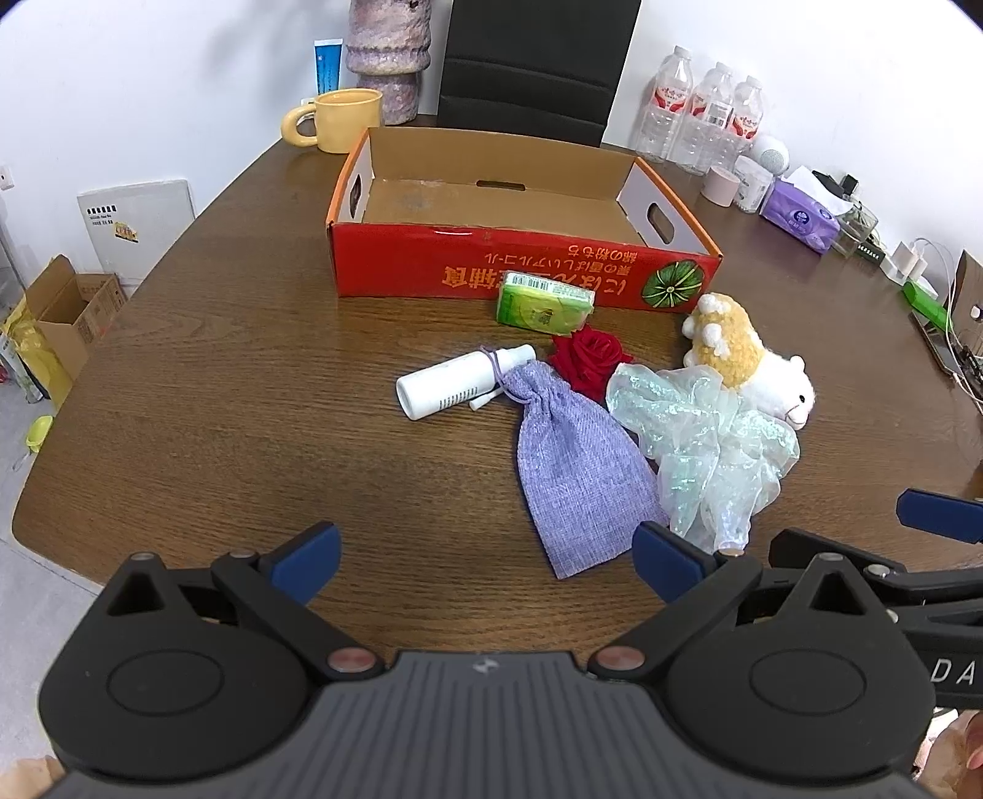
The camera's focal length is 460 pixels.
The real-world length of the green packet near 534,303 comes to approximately 3 inches.
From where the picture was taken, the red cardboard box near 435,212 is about 18 inches away.
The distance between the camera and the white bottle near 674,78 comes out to 22 inches.
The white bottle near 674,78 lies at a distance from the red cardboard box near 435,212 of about 20 inches.
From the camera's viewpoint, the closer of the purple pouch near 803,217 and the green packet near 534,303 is the green packet.
